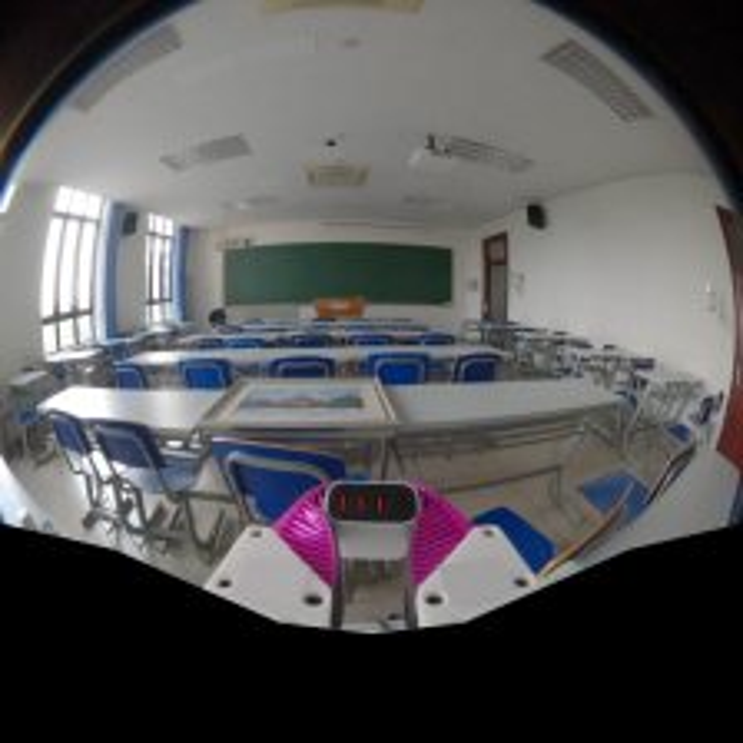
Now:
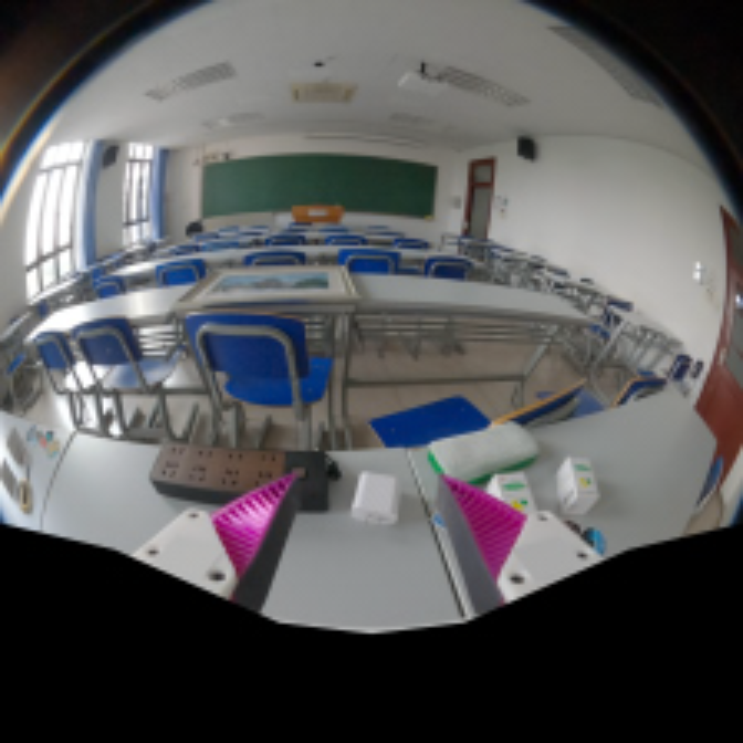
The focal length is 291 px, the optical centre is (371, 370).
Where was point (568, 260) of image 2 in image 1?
[588, 328]
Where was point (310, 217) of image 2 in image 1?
[332, 310]
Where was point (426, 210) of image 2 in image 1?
[445, 296]
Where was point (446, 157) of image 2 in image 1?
[460, 238]
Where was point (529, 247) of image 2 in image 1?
[549, 321]
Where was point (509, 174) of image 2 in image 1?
[521, 247]
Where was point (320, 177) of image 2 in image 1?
[340, 268]
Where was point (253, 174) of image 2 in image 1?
[274, 263]
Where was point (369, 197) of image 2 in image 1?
[389, 287]
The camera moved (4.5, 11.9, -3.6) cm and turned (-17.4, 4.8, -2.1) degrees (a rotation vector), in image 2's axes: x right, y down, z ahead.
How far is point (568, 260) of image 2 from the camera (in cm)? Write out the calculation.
Same point in image 1: (588, 328)
Lens distortion: too large to triangulate
Depth ≈ 327.4 cm
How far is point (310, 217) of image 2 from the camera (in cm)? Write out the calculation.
Same point in image 1: (332, 310)
Lens distortion: too large to triangulate
Depth ≈ 463.6 cm
